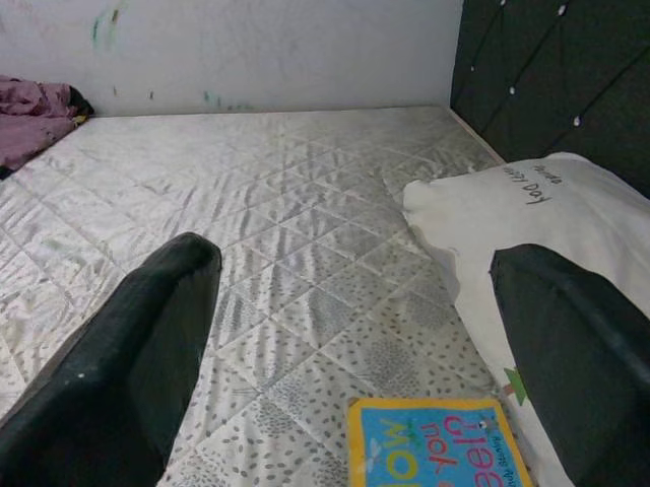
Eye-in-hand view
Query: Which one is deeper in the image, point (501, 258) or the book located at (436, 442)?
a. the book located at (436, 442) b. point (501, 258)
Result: a. the book located at (436, 442)
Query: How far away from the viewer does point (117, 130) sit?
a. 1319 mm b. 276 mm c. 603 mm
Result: a. 1319 mm
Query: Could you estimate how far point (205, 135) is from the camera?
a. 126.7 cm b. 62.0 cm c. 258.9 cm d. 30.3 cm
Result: a. 126.7 cm
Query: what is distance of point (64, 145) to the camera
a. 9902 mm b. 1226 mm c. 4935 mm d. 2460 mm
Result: b. 1226 mm
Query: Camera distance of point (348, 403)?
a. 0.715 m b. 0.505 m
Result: b. 0.505 m
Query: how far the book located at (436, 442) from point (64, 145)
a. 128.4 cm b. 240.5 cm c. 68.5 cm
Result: a. 128.4 cm
